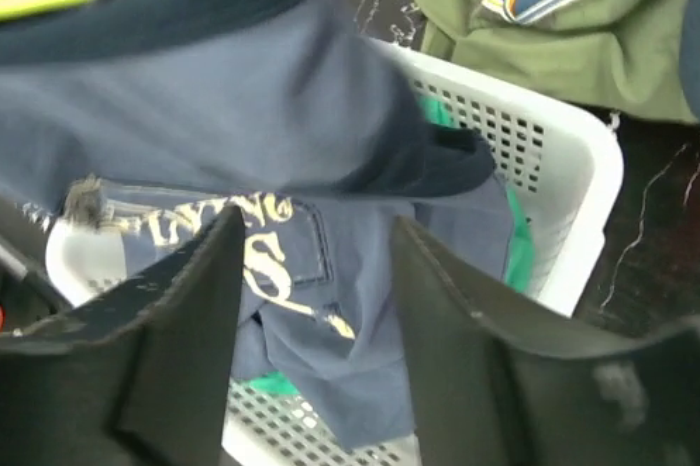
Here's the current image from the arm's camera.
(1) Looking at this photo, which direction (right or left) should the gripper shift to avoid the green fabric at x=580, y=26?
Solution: left
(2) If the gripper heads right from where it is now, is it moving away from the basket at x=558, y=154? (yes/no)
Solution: no
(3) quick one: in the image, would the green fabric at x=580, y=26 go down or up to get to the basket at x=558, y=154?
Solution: down
